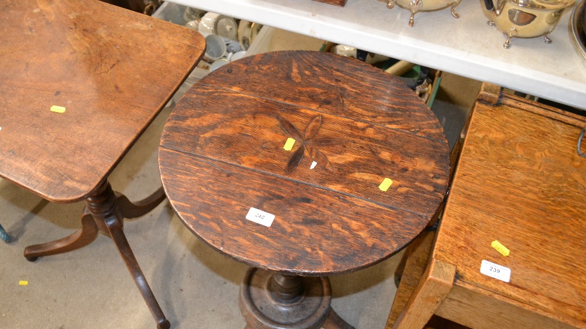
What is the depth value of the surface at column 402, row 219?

I'd say 3.7 feet.

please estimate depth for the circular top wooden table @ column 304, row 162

Roughly 3.9 feet.

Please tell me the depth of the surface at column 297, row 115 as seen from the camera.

Approximately 4.2 feet.

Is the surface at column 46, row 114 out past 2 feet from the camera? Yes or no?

Yes.

